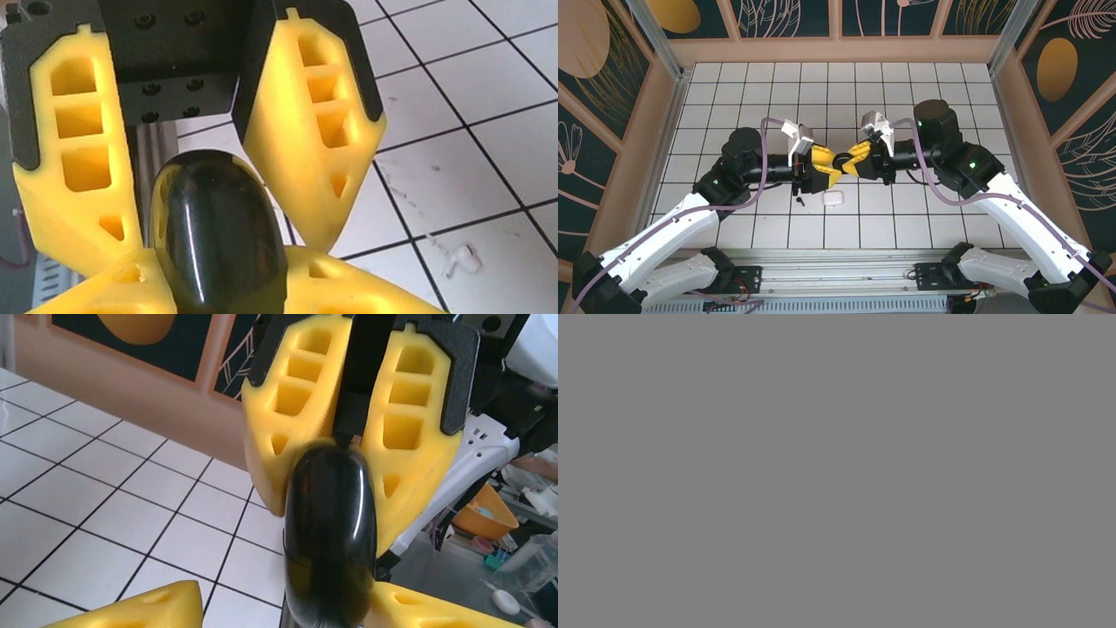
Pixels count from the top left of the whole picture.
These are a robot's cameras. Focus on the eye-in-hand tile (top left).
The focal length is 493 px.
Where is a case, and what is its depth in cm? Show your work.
Pixel: (213, 226)
Endpoints: (171, 285), (287, 260)
Apparent size = sqrt((287 - 171)**2 + (285 - 260)**2) = 119 px
Real size ~ 1.9 cm
Depth = focal length * real size / apparent size = 493 * 1.9 / 119 = 7.9 cm
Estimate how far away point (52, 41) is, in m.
0.121
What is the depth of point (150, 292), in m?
0.074
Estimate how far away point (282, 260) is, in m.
0.078
